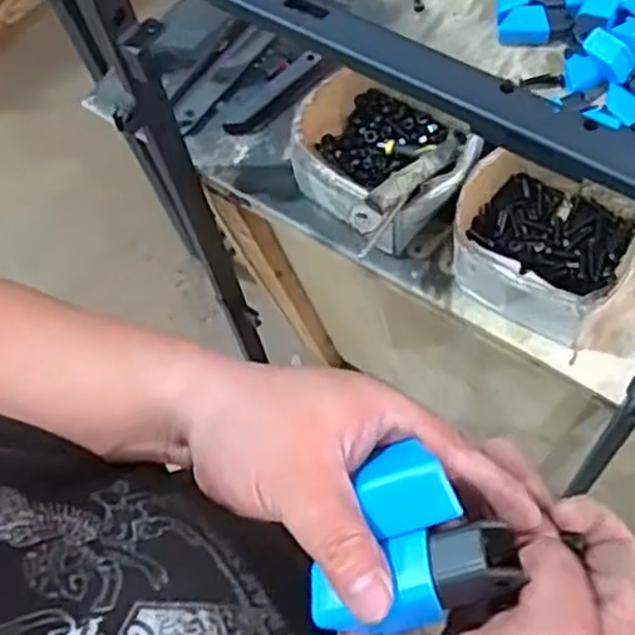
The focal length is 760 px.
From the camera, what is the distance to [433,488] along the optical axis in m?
0.33

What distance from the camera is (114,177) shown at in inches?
66.46

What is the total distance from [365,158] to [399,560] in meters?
0.48

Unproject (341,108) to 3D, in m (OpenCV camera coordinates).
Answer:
(0.026, -0.213, 0.746)

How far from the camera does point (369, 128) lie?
2.438 ft

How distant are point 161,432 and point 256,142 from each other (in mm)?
463

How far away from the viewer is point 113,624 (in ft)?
0.97

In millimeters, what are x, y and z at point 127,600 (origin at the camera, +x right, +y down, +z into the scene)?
(-64, 96, 307)

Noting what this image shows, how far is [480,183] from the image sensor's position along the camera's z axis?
0.69 meters

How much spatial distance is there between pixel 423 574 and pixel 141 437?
142mm

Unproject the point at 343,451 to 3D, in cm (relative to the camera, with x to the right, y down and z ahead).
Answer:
(1.3, 5.4, 34.4)

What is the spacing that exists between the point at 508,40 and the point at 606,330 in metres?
0.33

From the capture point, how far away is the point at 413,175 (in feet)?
2.10

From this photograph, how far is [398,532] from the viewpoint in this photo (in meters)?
0.34

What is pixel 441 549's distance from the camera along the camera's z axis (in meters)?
0.34

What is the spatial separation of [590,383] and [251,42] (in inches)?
19.67

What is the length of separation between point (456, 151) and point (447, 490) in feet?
1.36

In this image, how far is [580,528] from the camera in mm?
365
